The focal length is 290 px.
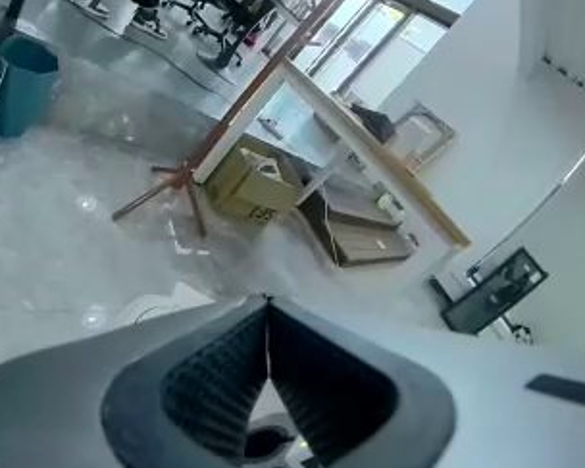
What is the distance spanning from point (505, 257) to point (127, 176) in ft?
12.664

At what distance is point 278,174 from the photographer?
5.315ft

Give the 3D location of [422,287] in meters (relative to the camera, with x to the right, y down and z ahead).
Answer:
(1.424, 0.634, 3.203)

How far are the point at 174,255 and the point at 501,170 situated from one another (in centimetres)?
366.1

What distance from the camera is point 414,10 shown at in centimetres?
374.7

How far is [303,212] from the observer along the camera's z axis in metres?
2.162

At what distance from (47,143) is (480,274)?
4120mm

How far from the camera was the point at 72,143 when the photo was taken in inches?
36.30

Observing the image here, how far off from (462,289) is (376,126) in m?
2.773

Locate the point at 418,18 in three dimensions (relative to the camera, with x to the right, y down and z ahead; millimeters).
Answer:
(2223, -3420, 3774)

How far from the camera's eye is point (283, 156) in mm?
1698

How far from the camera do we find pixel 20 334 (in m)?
0.526

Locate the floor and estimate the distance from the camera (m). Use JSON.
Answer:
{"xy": [37, 253], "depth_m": 0.650}

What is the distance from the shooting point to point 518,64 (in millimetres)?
2697

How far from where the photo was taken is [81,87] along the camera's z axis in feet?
2.769

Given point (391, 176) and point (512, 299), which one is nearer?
point (391, 176)

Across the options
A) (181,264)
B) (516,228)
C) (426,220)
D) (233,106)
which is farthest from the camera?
(516,228)

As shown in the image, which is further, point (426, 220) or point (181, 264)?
point (181, 264)
